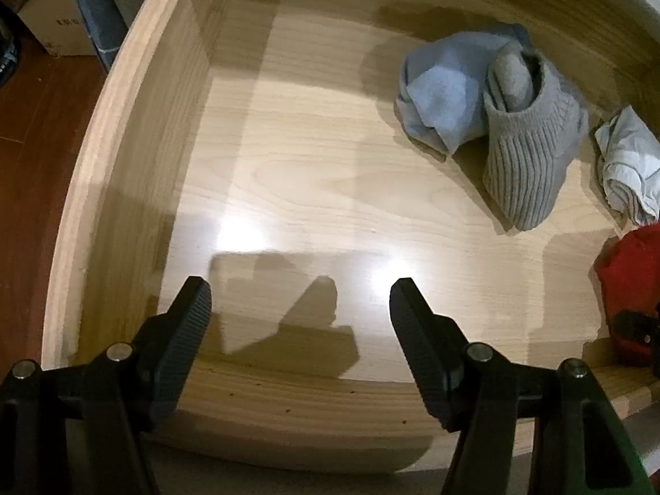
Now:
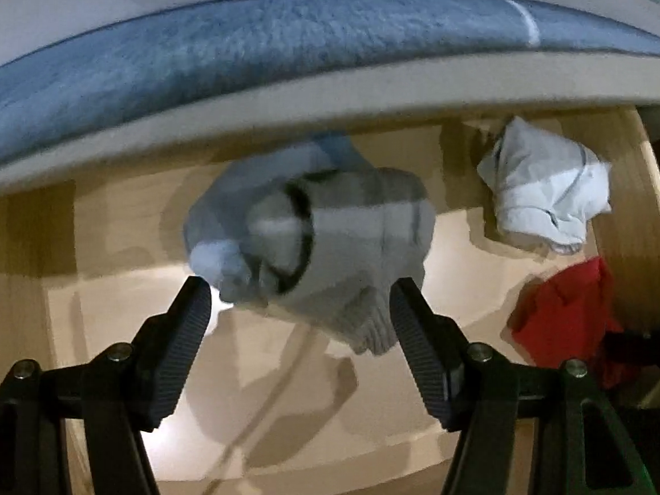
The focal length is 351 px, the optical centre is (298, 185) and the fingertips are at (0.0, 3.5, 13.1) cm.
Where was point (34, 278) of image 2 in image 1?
[207, 61]
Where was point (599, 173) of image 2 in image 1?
out of view
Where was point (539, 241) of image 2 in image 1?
[629, 202]
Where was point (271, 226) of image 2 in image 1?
[517, 62]
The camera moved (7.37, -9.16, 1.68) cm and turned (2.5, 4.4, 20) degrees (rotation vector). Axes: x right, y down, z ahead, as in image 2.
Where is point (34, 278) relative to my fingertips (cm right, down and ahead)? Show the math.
Match in image 1: (207, 61)
Lens distortion: too large to triangulate
Estimated depth ~ 16.0 cm
Right of the camera ~ -15.8 cm
Down from the camera ~ 5.6 cm
From the fingertips = (right, down, depth) - fingertips = (-15.8, 5.6, 16.0) - (0.0, 3.5, 13.1) = (-15.8, 2.1, 2.9) cm
Is that point where the fingertips would close? no
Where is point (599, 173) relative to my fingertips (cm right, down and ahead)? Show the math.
Match in image 1: out of view, so can't triangulate
Estimated depth ~ 16.3 cm
Right of the camera ~ 19.3 cm
Down from the camera ~ -0.8 cm
From the fingertips = (right, down, depth) - fingertips = (19.3, -0.8, 16.3) - (0.0, 3.5, 13.1) = (19.3, -4.3, 3.2) cm
Is that point where the fingertips would close? no
